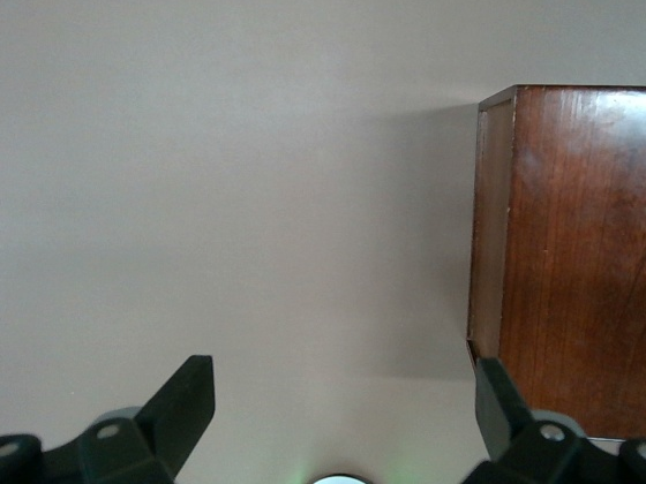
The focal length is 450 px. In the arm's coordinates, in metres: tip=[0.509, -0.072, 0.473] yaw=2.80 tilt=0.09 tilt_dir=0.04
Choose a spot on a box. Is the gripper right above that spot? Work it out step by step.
Box: pixel (611, 265)
Going straight down, the gripper lands at: (393, 215)
Offset right in the picture ≈ 0.213 m
Offset up in the picture ≈ -0.022 m
Picture right, in the arm's axes = (cos(yaw), sin(yaw)) = (cos(2.80), sin(2.80)) = (-0.942, 0.335)
Picture up, in the arm's axes = (-sin(yaw), cos(yaw)) = (-0.335, -0.942)
Move = offset right · picture right + offset up · picture up = 0.213 · (-0.942, 0.335) + (-0.022) · (-0.335, -0.942) = (-0.193, 0.092) m
Goal = tip + move = (0.509, -0.072) + (-0.193, 0.092) = (0.316, 0.020) m
Distance to move = √((-0.193)² + 0.092²) = 0.214 m
Lined up (within 0.02 m)? 0.214 ≥ 0.02, so no
